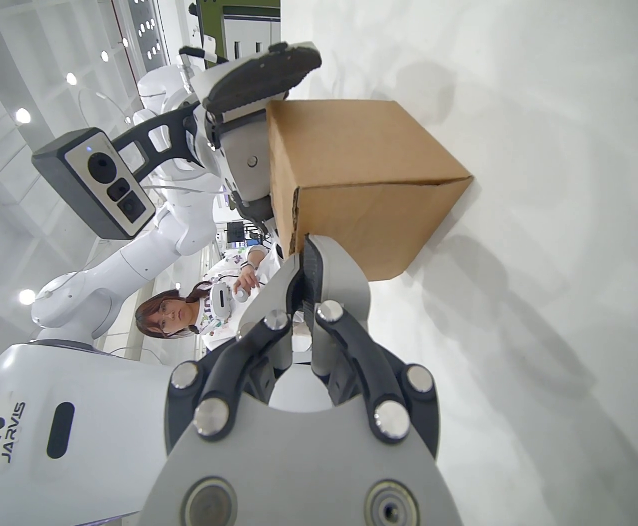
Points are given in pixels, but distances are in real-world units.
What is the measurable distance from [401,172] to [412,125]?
0.047m

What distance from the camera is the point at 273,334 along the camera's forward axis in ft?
0.272

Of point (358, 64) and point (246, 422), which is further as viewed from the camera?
point (358, 64)

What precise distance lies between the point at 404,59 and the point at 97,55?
648.2 centimetres

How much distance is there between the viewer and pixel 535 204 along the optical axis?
7.7cm

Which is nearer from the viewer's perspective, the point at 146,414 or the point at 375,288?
the point at 375,288

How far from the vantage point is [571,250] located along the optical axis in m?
0.069

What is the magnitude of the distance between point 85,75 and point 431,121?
622.4cm

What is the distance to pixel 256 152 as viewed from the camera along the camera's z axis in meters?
0.161

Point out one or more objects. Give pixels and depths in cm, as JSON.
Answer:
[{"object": "carton", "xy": [369, 163], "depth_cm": 9.9}]

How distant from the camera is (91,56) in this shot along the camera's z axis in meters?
3.501

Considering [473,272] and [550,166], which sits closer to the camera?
[550,166]

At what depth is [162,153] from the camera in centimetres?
19.1

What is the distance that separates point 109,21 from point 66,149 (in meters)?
6.851

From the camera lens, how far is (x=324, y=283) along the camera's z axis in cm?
9.5

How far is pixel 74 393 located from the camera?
318mm

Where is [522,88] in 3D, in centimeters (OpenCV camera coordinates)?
(7.0, -5.9, 7.2)

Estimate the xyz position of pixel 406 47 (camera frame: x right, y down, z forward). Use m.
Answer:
(0.049, -0.120, 0.119)
